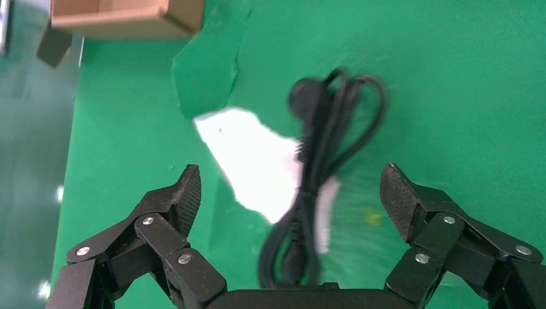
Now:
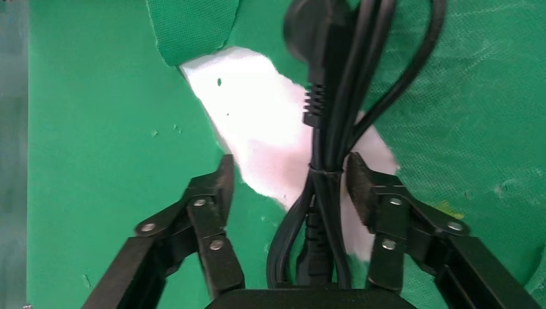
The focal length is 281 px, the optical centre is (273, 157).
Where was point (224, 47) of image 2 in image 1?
[224, 107]
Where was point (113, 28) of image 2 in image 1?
[144, 93]
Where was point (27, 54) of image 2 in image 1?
[73, 110]
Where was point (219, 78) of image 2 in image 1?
[220, 128]
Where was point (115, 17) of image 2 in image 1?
[146, 86]
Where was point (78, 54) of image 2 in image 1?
[115, 110]
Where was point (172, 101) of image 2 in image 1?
[185, 144]
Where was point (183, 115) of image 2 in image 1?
[193, 154]
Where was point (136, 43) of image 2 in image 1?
[161, 103]
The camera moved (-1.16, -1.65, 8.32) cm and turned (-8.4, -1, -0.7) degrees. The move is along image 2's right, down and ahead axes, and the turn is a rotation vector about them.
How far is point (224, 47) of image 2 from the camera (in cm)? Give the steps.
In image 1: (224, 107)
Lens distortion: small
With the camera's turn undone = (224, 107) rotated by (8.4, 1, 0.7) degrees = (228, 63)
Shift in y = 63 - 47 = 16 px
Pixels from centre = 63 - 157 = -94 px
Depth = (focal length * move down - pixels from centre * move ahead) / shift = (281 * (-1.65) - (-94) * 8.32) / 16 = (-463.65 - (-782.08)) / 16 = 318.43 / 16 = 19.9 cm
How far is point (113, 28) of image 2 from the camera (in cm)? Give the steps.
In image 1: (144, 93)
Lens distortion: small
With the camera's turn undone = (144, 93) rotated by (8.4, 1, 0.7) degrees = (145, 47)
Shift in x = 145 - 113 = 32 px
Pixels from centre = 145 - 273 = -128 px
Depth = (focal length * move right - pixels from centre * move ahead) / shift = (281 * (-1.16) - (-128) * 8.32) / 32 = (-325.96 - (-1064.96)) / 32 = 739 / 32 = 23.1 cm
